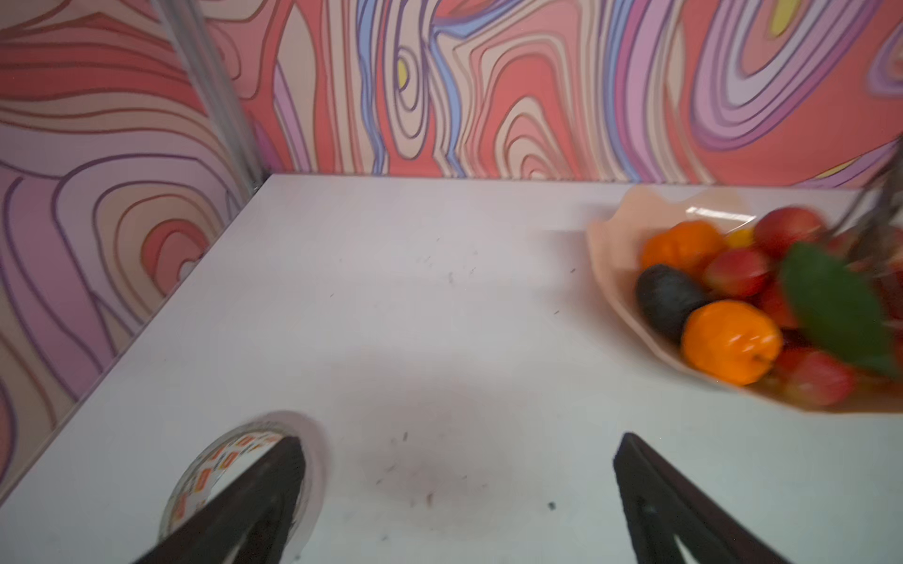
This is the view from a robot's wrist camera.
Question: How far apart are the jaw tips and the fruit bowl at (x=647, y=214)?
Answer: 14.3 in.

